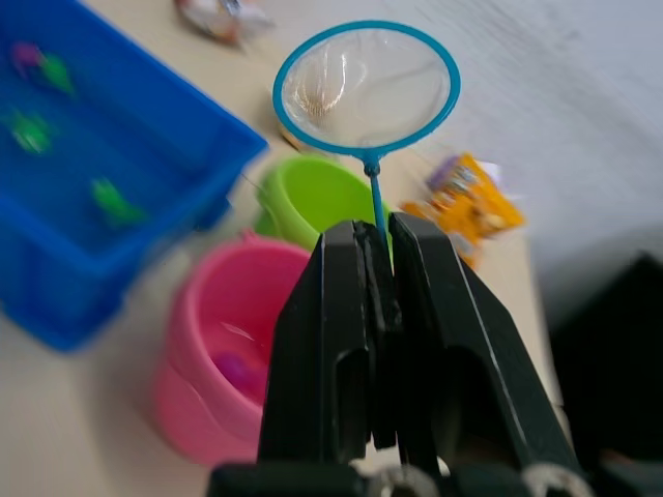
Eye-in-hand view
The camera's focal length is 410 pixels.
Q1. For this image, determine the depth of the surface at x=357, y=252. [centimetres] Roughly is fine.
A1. around 7 centimetres

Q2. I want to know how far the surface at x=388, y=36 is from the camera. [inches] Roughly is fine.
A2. around 7 inches

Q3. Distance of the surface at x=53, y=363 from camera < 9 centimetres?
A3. nope

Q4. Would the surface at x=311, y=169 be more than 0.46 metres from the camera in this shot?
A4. nope

